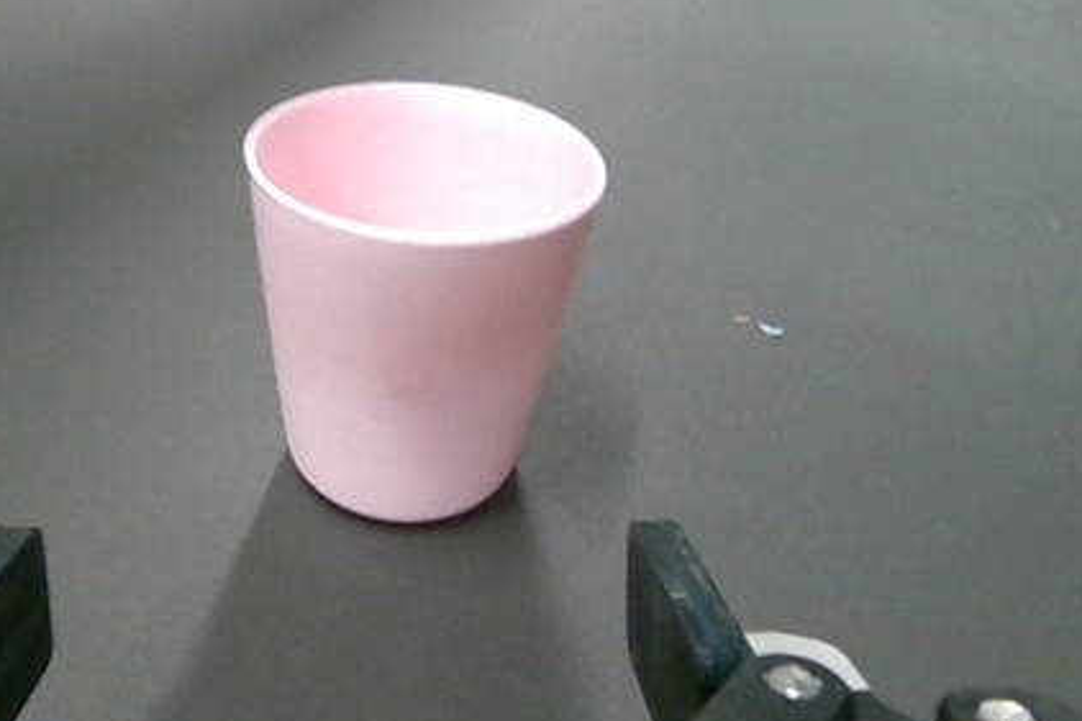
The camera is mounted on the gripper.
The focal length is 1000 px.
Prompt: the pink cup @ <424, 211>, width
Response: roughly 2.6 inches

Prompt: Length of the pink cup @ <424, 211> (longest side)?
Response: roughly 4.0 inches

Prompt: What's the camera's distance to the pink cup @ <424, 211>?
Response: roughly 9.8 inches

